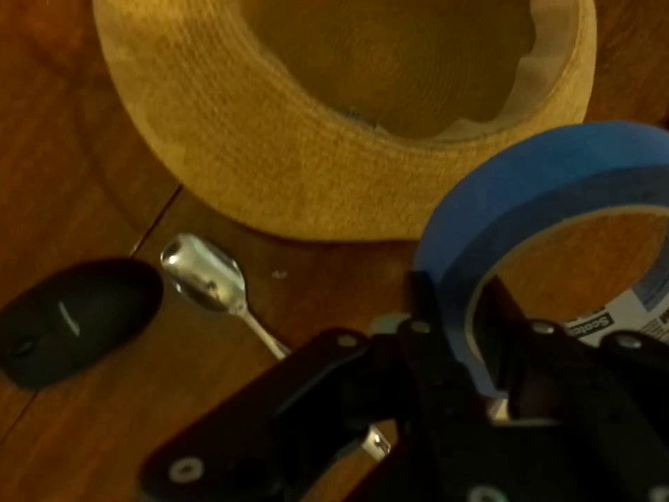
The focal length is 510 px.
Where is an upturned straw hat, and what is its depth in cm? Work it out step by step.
Location: (325, 175)
Endpoints: (132, 120), (582, 120)
Apparent size = 582 - 132 = 450 px
Real size: about 25.3 cm
Depth = focal length * real size / apparent size = 510 * 25.3 / 450 = 28.7 cm
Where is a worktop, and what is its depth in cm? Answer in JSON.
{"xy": [325, 286], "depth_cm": 36.9}
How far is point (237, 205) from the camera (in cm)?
27.7
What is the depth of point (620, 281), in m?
0.396
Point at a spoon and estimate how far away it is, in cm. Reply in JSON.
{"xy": [207, 275], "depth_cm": 34.4}
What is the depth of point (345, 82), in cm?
37.4
